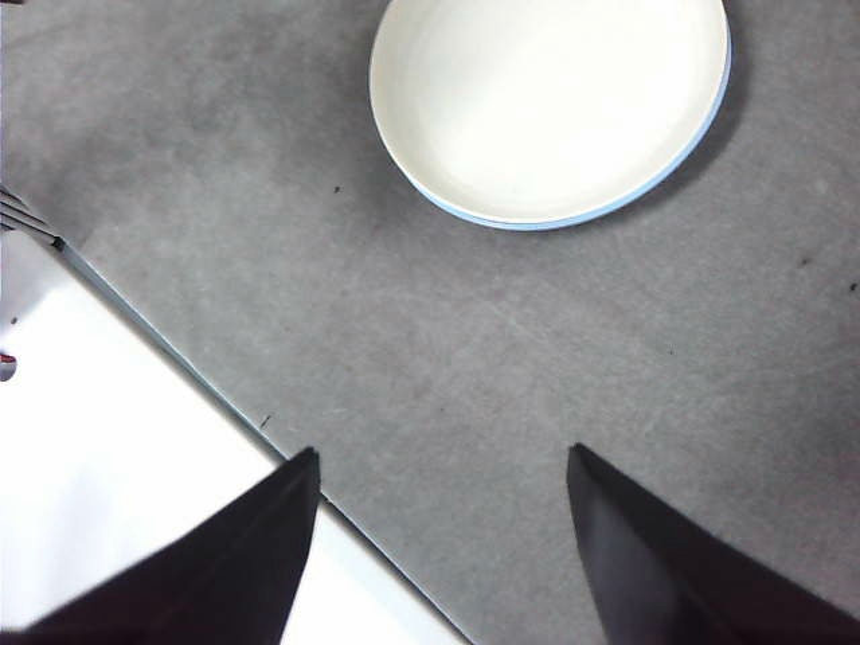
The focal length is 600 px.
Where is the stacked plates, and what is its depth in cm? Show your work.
Pixel: (552, 101)
Opposite edges: (374, 115), (715, 115)
Size in pixels = 715 - 374 = 341 px
Actual size: about 19.5 cm
Distance = focal length * actual size / size in pixels = 600 * 19.5 / 341 = 34.3 cm
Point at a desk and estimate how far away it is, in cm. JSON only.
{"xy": [202, 202], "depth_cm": 43.8}
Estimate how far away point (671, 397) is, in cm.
30.7
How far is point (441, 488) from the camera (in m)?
0.332
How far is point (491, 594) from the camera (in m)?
0.310
